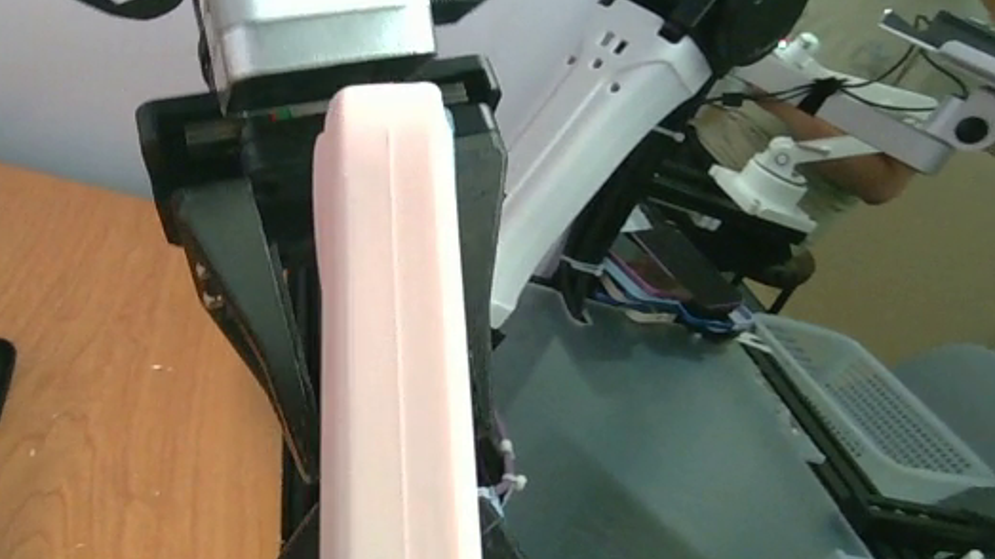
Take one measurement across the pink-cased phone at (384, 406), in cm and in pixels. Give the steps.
Physical span: about 1.3 cm
Edge pixels: (321, 407), (470, 406)
Apparent span = sqrt((470 - 321)^2 + (407 - 406)^2) = 149 px
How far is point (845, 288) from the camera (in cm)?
222.0
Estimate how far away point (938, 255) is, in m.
2.190
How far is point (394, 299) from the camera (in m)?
0.068
